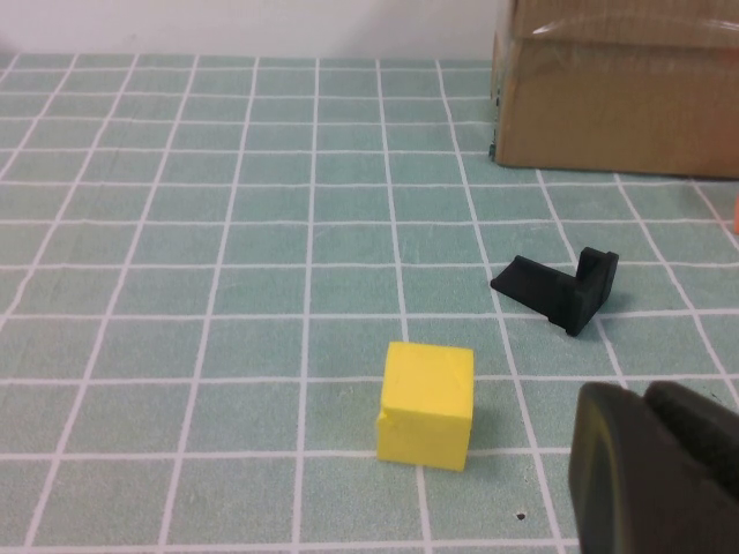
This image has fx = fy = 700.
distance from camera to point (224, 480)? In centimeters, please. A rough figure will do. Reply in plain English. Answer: Roughly 28 centimeters.
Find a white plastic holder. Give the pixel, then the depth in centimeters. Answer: I can't tell, because I don't see any white plastic holder.
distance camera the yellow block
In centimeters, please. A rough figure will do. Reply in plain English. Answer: Depth: 26 centimeters.
